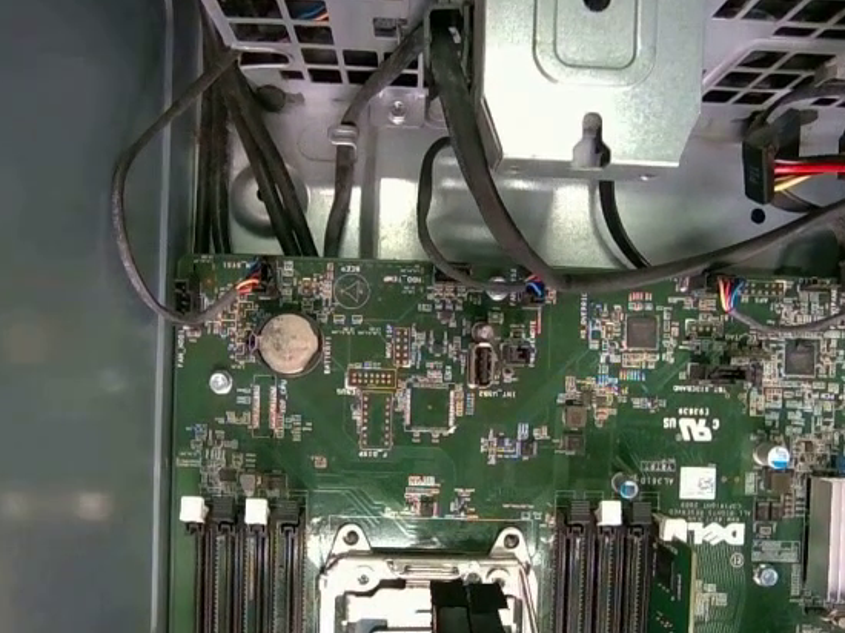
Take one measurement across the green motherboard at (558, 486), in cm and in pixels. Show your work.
True size ≈ 22.7 cm
Opposite edges: (174, 486), (815, 486)
Apparent size = 815 - 174 = 641 px
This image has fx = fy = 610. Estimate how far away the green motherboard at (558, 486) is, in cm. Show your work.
Distance from the camera = focal length * true size / apparent size = 610 * 22.7 / 641 = 21.6 cm
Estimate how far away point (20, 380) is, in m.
0.131
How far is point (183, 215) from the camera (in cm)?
21.4
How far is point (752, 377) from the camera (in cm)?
21.5
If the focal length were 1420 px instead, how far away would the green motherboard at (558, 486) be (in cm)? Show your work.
Distance from the camera = focal length * true size / apparent size = 1420 * 22.7 / 641 = 50.3 cm
